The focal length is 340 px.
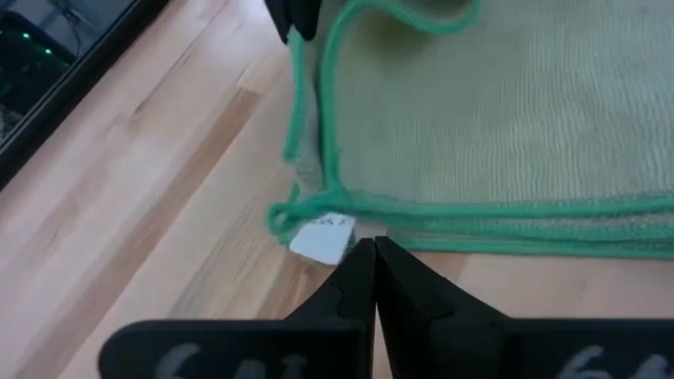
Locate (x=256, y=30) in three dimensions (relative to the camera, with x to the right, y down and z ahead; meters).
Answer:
(-0.072, -0.141, 0.292)

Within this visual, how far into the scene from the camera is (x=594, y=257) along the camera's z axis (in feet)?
0.446

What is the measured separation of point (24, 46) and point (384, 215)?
8.937 ft

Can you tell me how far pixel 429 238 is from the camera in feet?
0.531

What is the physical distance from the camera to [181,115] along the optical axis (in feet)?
0.906

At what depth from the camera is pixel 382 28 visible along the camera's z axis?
0.215 m

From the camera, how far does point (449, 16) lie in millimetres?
208

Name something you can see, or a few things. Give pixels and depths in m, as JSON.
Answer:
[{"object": "sage green towel", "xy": [495, 116], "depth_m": 0.178}, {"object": "small white tag", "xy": [319, 238], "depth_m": 0.166}]

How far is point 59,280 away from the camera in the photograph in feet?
0.788

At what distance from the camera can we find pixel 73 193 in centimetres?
28.2

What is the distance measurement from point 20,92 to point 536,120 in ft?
9.096

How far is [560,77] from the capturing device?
0.175 meters

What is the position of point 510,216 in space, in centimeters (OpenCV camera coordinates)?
(7.6, 1.0, 15.3)

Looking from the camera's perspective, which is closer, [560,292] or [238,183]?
[560,292]

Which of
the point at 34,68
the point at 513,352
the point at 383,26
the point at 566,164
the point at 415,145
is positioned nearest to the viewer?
the point at 513,352

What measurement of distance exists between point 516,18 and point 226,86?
0.209 metres

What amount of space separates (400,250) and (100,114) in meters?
0.349

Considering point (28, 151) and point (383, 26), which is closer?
point (383, 26)
